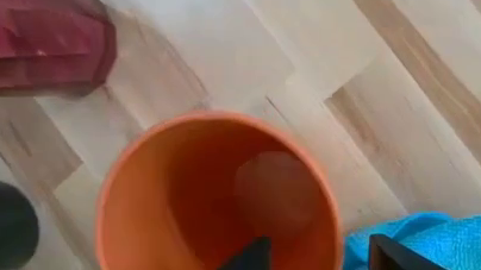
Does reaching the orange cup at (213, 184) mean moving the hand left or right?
left

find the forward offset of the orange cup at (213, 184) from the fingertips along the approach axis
Approx. 3.5 inches.

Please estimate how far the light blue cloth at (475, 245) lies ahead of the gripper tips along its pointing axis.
Around 2.6 inches to go.

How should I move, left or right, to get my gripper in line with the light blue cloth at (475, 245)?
Hmm, right.

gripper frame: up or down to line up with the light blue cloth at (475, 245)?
Move down.

